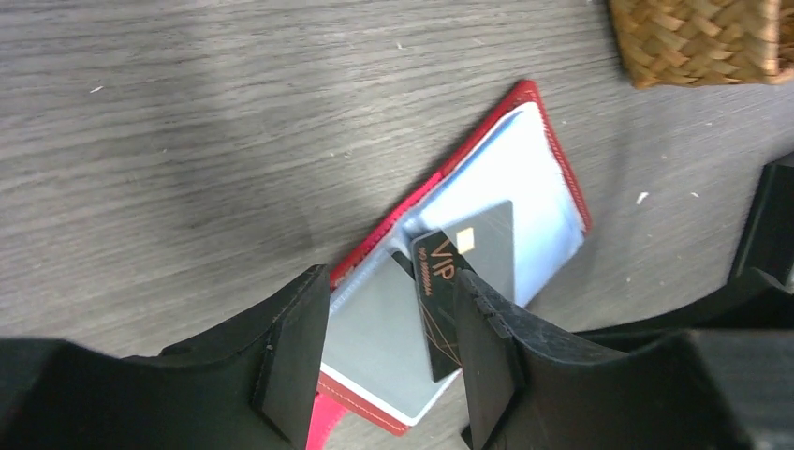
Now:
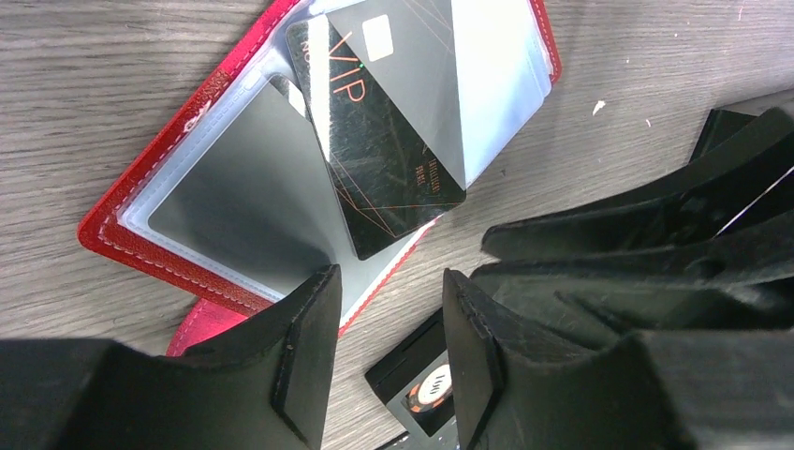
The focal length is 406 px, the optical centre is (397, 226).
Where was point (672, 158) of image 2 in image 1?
[728, 215]
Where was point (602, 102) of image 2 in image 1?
[645, 193]
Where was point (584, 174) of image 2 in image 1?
[637, 249]
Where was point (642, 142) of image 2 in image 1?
[692, 210]
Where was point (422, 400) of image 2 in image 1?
out of view
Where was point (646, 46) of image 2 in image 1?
[681, 141]
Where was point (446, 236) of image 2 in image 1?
hidden
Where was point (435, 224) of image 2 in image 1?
hidden
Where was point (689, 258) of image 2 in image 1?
moved
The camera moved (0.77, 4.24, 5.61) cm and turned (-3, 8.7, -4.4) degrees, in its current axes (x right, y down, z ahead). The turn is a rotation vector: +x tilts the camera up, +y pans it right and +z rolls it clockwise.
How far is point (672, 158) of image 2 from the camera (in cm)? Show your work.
Same point in image 1: (728, 215)
Lens distortion: small
Without the rotation = (728, 215) rotated by (3, -8.7, 4.4) degrees = (637, 217)
Disparity in y = 217 − 158 = 59 px
Pixels from centre = 217 − 226 = -9 px
Depth = (focal length × move down − pixels from centre × move ahead) / disparity = (406 × 4.24 − (-9) × 5.61) / 59 = (1721.44 − (-50.49)) / 59 = 1771.93 / 59 = 30.0 cm
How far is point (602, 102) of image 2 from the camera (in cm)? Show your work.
Same point in image 1: (645, 193)
Lens distortion: small
Without the rotation = (645, 193) rotated by (3, -8.7, 4.4) degrees = (570, 190)
Disparity in y = 190 − 102 = 88 px
Pixels from centre = 190 − 226 = -36 px
Depth = (focal length × move down − pixels from centre × move ahead) / disparity = (406 × 4.24 − (-36) × 5.61) / 88 = (1721.44 − (-201.96)) / 88 = 1923.4 / 88 = 21.9 cm
